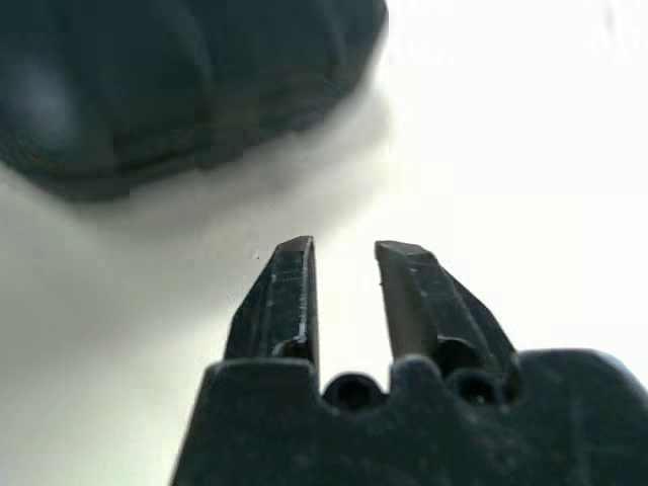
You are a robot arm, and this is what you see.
Estimate the true distance between pixel (376, 204) and pixel (394, 216).
Approx. 9 millimetres

Estimate the true distance between pixel (584, 336) and pixel (615, 448).
Approx. 146 millimetres

Estimate the true distance between pixel (368, 188) and pixel (375, 190).
Approx. 3 millimetres

Pixel (376, 204) vs pixel (255, 307): is the first one nearer the camera? True or false?
False

